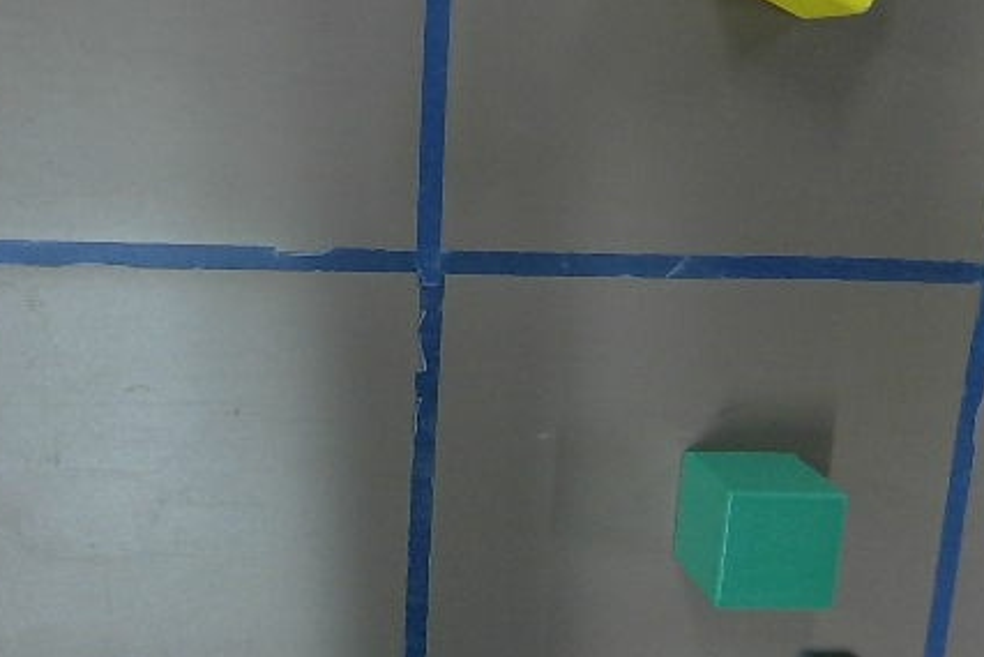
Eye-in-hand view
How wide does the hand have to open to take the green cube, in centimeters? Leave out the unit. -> 6.5
